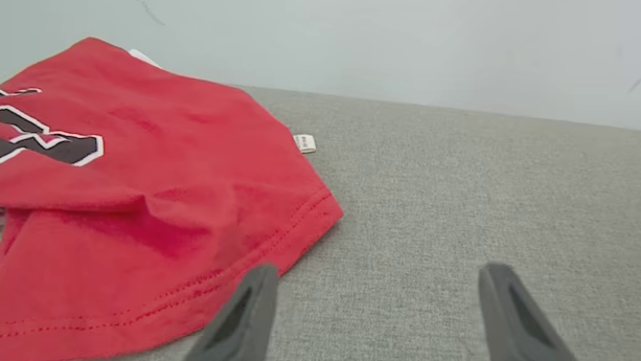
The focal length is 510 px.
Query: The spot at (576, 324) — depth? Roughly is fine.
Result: 20 cm
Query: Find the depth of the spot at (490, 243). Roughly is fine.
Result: 25 cm
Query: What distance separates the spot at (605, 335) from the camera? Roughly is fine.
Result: 20 cm
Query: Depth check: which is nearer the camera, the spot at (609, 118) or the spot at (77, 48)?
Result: The spot at (77, 48)
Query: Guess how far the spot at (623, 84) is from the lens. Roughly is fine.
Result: 57 cm
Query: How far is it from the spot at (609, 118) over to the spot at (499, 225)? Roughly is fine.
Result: 43 cm
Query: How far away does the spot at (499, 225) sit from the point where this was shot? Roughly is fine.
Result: 26 cm
